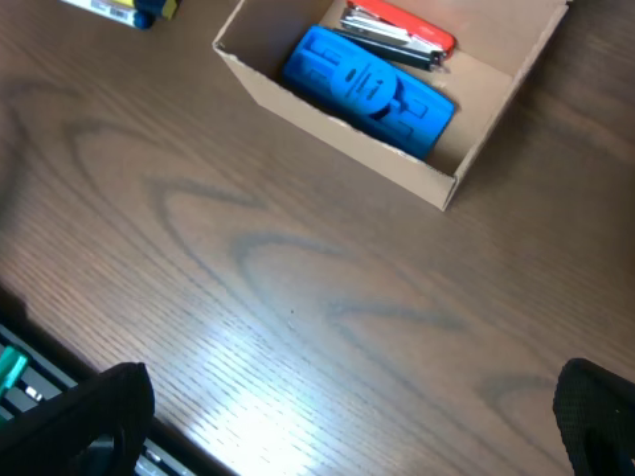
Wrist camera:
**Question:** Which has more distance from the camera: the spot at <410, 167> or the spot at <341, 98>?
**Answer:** The spot at <341, 98>.

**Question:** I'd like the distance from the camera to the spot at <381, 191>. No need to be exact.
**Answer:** The depth is 0.36 meters.

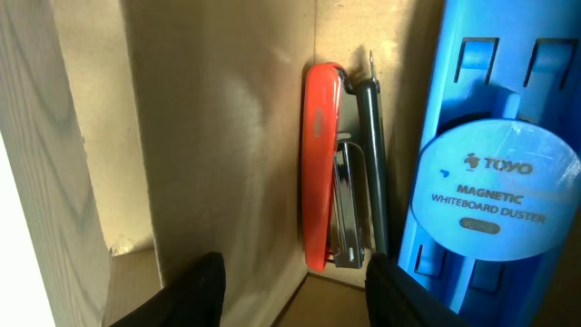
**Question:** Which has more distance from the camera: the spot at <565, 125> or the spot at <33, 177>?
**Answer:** The spot at <33, 177>.

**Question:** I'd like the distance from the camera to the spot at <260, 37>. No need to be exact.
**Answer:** The depth is 0.10 meters.

